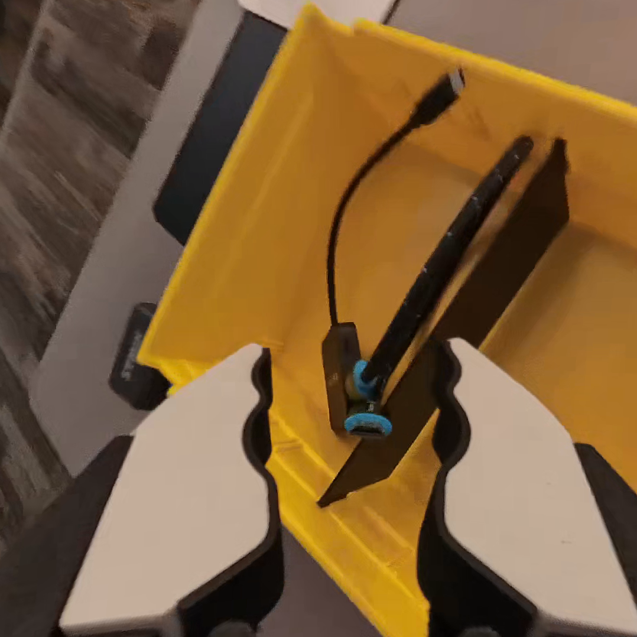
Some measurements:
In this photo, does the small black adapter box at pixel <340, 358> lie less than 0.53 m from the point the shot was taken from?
Yes.

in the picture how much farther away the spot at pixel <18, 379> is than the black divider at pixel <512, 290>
1.899 m.

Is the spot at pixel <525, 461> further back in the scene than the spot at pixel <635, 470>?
No.

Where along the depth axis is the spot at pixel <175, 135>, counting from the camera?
0.478 m.

